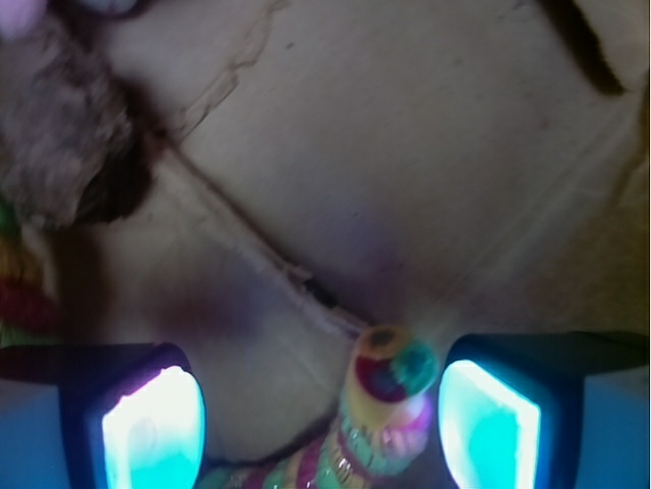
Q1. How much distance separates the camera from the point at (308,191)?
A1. Looks like 9.6 centimeters.

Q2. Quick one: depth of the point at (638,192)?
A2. 9.5 centimeters or so.

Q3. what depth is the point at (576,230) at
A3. 9.9 centimeters or so.

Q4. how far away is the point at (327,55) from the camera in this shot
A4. I'd say 8.7 centimeters.

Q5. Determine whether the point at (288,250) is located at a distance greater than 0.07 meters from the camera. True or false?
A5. True.

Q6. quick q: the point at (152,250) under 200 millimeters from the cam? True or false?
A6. True.

